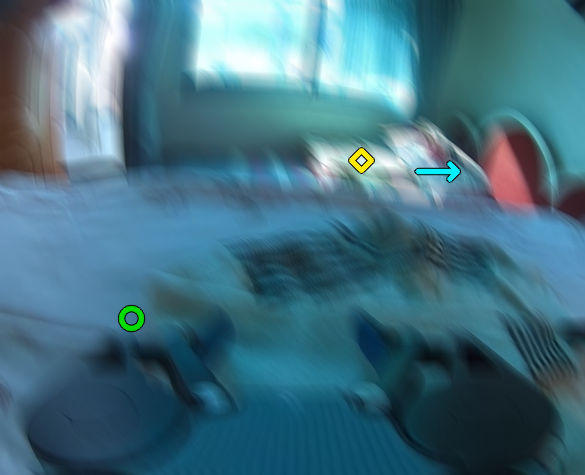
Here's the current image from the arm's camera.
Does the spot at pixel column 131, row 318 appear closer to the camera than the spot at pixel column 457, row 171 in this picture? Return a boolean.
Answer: True
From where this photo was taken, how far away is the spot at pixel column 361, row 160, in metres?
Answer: 1.34 m.
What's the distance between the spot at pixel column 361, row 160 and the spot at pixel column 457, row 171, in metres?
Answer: 0.54 m.
